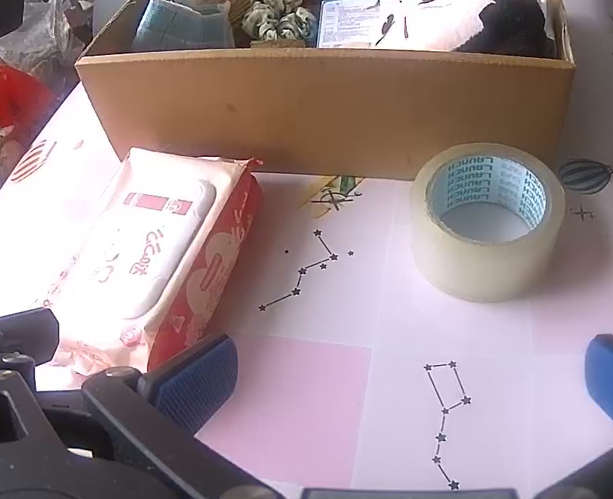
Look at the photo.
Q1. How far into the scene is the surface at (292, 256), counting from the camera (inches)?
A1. 15.6

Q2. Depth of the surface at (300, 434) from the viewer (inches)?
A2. 12.6

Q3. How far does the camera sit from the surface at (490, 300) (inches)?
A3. 13.6

